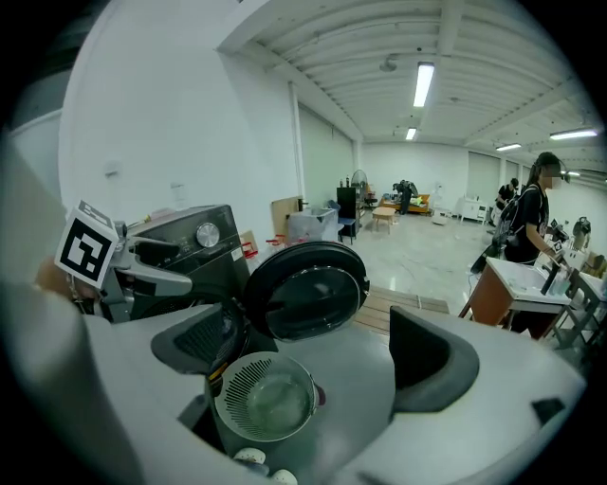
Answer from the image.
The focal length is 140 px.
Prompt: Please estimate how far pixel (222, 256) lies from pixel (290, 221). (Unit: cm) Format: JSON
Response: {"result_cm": 143}

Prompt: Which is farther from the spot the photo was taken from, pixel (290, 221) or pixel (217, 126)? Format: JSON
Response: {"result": "pixel (290, 221)"}

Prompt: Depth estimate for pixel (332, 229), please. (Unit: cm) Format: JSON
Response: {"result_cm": 182}

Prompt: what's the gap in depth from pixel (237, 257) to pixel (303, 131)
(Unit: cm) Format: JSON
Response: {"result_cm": 164}

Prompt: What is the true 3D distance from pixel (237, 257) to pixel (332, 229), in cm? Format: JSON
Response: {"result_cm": 151}

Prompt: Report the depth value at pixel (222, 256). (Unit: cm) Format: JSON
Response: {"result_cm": 39}

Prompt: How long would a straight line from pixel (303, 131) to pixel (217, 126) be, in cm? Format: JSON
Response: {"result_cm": 164}

